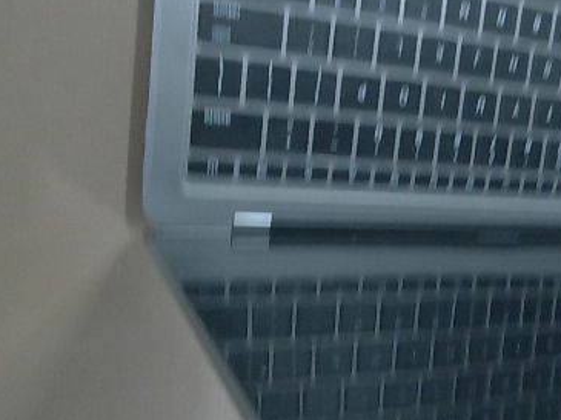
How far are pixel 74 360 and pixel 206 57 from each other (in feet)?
0.397

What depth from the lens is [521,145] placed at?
1.022 feet

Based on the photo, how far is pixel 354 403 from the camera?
17.9 centimetres

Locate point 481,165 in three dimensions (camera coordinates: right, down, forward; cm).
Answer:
(8.8, -2.0, 30.7)

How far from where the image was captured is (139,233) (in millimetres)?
273

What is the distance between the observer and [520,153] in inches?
12.29

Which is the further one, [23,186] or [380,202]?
[380,202]

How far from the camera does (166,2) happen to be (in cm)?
25.4

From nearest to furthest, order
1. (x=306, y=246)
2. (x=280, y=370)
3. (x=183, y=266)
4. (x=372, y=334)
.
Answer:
(x=280, y=370), (x=372, y=334), (x=183, y=266), (x=306, y=246)

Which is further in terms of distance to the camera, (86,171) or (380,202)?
(380,202)

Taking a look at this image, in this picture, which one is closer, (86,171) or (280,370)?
(280,370)

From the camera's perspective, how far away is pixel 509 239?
320 mm

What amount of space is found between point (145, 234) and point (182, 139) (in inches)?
1.53

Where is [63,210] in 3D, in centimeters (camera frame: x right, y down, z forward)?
(-7.6, 0.0, 26.3)

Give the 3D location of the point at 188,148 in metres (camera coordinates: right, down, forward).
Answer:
(-0.033, -0.023, 0.266)

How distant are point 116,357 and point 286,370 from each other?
0.109 m

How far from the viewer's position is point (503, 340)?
0.220 m

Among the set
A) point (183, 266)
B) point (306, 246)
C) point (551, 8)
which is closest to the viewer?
point (183, 266)

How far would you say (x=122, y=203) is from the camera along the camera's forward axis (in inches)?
10.61

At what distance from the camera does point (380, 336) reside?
0.213m

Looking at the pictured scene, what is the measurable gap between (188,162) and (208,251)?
33 millimetres

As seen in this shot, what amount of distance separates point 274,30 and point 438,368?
13.9 centimetres

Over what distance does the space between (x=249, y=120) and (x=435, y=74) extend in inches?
3.22
